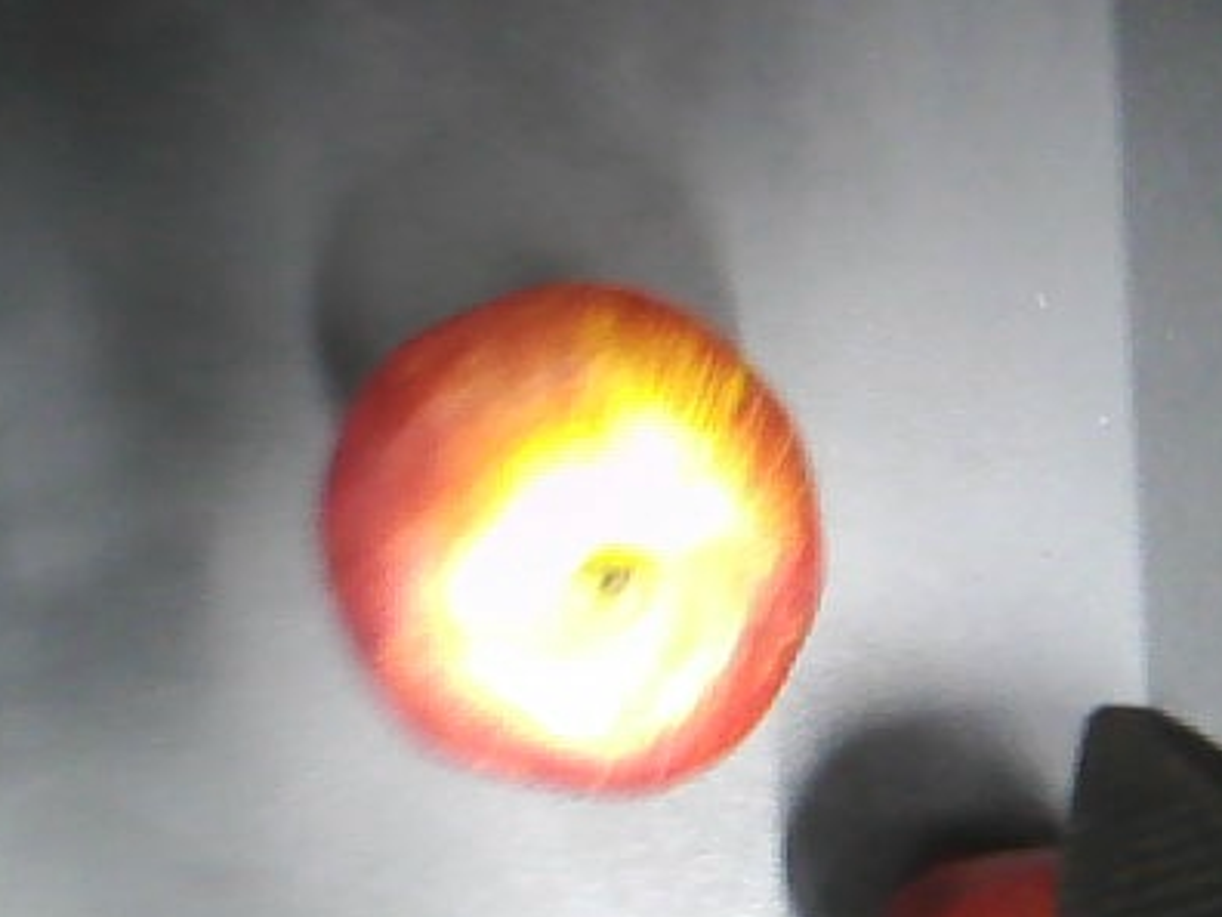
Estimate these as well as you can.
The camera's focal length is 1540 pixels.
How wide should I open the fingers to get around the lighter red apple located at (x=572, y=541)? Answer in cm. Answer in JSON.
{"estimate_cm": 6.4}
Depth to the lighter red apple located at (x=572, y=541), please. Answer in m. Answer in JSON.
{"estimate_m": 0.188}
